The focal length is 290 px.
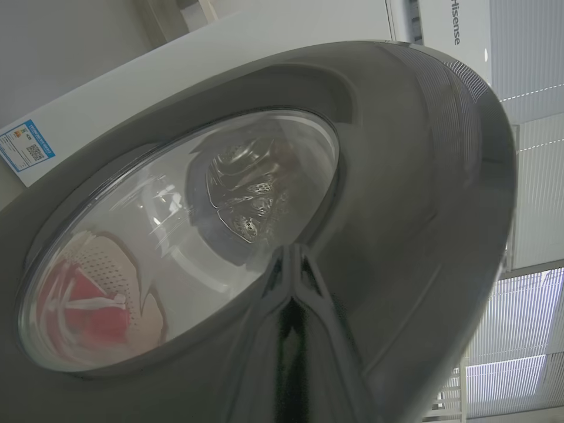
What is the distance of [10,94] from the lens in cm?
54.4

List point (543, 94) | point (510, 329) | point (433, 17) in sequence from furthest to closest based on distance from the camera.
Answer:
point (510, 329) > point (543, 94) > point (433, 17)

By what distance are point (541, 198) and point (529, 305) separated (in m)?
0.737

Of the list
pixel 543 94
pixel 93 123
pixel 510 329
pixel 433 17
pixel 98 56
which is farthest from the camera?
pixel 510 329

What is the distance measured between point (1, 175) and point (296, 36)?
1.862 feet

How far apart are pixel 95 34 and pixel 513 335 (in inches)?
98.89

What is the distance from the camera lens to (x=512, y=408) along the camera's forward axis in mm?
2017

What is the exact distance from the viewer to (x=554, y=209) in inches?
50.14

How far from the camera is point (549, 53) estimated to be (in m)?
0.964

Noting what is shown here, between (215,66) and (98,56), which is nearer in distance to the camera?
(215,66)

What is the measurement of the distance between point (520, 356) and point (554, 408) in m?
0.677

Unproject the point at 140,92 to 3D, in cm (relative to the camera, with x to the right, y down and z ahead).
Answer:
(-20.6, -17.3, 41.7)

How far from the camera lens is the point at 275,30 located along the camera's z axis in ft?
1.164

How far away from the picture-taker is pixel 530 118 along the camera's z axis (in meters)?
1.076

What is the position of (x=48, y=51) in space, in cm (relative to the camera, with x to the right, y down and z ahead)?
(-53.2, -36.5, 63.6)

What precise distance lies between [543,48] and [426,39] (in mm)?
1055

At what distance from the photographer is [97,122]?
451mm

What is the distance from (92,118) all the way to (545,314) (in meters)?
2.301

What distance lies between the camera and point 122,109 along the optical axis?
0.434 meters

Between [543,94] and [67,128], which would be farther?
[543,94]

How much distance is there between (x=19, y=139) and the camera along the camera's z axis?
1.591 ft

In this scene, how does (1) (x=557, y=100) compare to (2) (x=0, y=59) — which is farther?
(1) (x=557, y=100)

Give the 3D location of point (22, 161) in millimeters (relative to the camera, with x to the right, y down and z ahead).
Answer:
(-462, -88, 507)
